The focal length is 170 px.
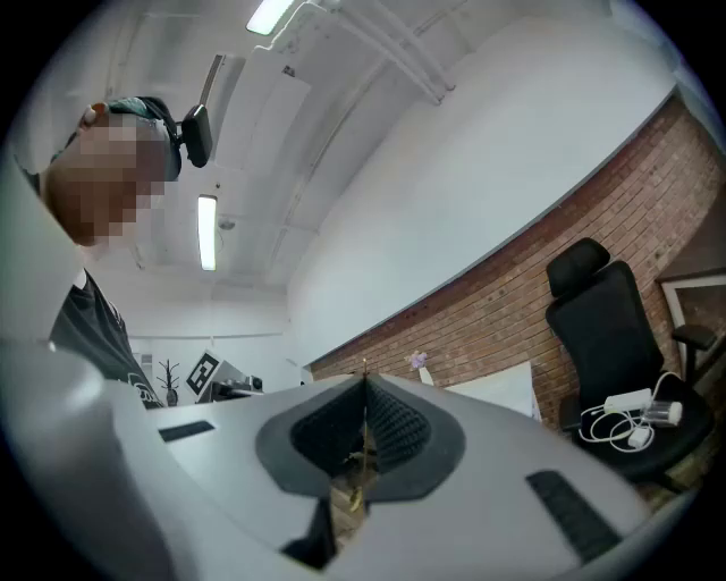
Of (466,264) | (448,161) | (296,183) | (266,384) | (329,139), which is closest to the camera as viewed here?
(466,264)

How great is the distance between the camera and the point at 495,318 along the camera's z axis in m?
0.94

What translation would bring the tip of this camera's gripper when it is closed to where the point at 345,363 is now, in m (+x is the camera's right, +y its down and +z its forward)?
(-0.239, 0.899, 1.990)

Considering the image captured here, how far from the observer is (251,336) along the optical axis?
267.7cm

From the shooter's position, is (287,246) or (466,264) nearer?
(466,264)

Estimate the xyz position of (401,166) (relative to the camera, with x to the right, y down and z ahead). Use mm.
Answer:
(343, -1165, 1392)

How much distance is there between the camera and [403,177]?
1.37 metres

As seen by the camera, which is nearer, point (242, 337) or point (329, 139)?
point (329, 139)

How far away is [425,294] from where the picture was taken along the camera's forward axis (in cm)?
119.7

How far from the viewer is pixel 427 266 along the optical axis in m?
1.18

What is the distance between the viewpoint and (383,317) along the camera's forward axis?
4.800 ft

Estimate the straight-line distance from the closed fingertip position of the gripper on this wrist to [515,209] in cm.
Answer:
120.5

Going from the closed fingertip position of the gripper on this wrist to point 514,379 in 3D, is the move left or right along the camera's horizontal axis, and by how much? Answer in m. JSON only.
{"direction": "right", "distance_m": 0.787}

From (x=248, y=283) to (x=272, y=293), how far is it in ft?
1.75

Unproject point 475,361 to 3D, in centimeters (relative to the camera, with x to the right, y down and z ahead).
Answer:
(75.8, 48.8, 99.9)

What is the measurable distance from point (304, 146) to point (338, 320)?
79.34 inches

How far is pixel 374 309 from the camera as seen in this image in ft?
5.09

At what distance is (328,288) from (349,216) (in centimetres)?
94.5

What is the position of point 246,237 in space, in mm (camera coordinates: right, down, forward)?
(-1762, -780, 2214)

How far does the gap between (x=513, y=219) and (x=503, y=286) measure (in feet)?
1.35

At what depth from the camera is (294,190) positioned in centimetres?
188.9

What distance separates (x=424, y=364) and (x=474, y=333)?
487 mm

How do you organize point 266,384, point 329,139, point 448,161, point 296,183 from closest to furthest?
point 448,161 → point 329,139 → point 296,183 → point 266,384

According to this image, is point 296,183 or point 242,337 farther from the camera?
point 242,337

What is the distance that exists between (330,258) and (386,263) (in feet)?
3.19

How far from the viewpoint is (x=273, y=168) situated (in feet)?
5.18

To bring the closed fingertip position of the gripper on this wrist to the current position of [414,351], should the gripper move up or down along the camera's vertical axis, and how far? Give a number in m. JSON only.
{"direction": "down", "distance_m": 0.469}
